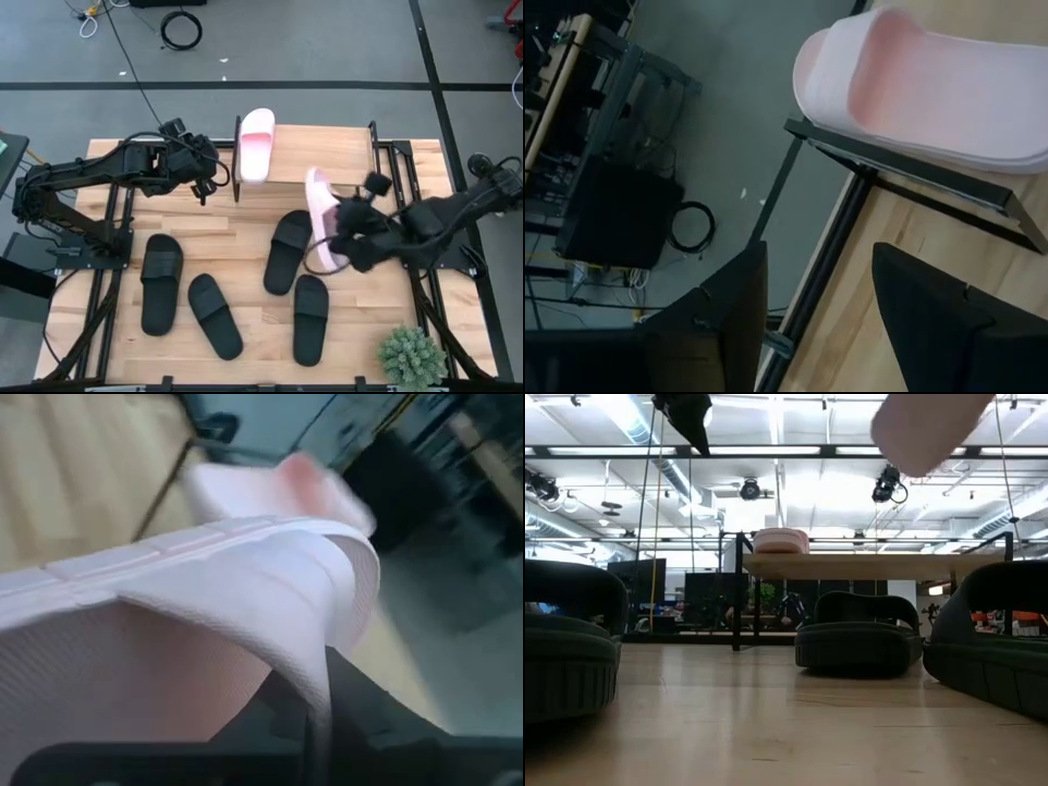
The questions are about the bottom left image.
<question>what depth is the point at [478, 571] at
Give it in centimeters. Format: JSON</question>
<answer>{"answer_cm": 312.8}</answer>
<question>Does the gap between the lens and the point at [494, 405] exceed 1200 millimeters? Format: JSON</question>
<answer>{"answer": true}</answer>
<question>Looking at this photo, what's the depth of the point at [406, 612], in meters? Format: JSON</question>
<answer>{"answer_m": 2.386}</answer>
